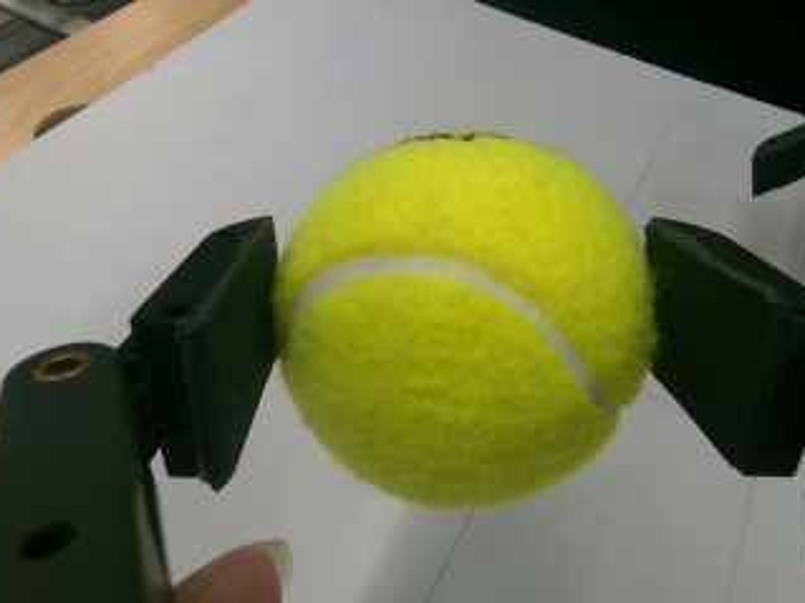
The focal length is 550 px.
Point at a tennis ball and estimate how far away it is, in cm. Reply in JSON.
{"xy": [463, 316], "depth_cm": 6.5}
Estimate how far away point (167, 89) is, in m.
0.335
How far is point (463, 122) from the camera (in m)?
0.336
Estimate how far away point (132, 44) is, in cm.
39.6
